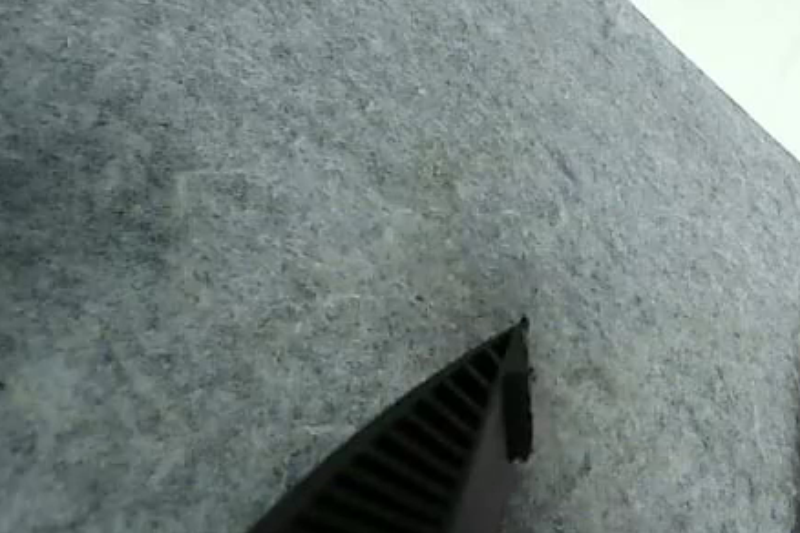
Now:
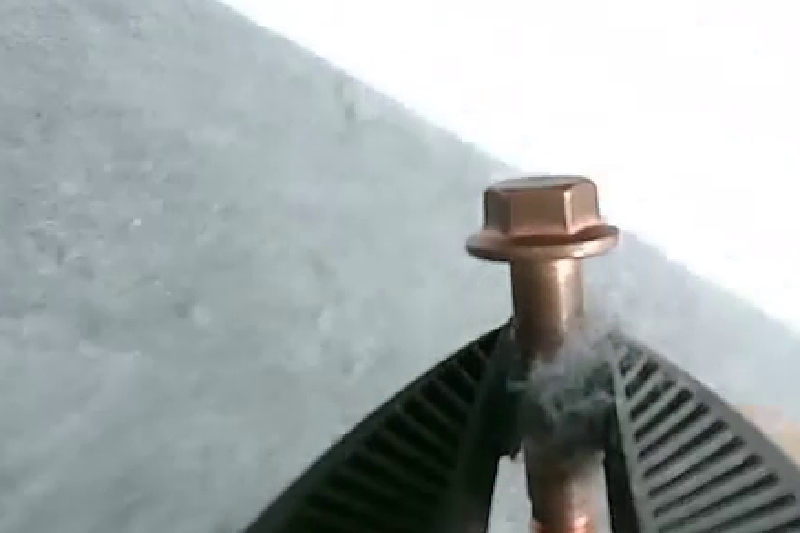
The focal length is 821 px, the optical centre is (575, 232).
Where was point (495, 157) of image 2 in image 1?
[723, 100]
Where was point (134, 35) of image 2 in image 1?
out of view
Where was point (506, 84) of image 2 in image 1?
[754, 29]
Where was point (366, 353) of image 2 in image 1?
[586, 259]
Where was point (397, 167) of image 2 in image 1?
[636, 88]
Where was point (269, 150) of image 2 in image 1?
[532, 48]
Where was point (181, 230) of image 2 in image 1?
[454, 106]
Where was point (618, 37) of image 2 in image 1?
out of view
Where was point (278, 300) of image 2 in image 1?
[522, 190]
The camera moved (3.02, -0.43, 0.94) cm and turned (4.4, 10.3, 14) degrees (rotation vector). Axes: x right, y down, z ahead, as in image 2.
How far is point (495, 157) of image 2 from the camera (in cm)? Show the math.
In image 1: (723, 100)
Lens distortion: small
Without the rotation = (723, 100) rotated by (-4.4, -10.3, -14) degrees = (547, 152)
Disparity in x = 547 - 495 = 52 px
Pixels from centre = 547 - 575 = -28 px
Depth = (focal length · move right - pixels from centre · move ahead) / disparity = (821 · 3.02 - (-28) · 0.94) / 52 = (2479.42 - (-26.32)) / 52 = 2505.74 / 52 = 48.2 cm
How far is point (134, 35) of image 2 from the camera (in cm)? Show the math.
In image 1: out of view, so can't triangulate
Estimated depth ≈ 34.5 cm
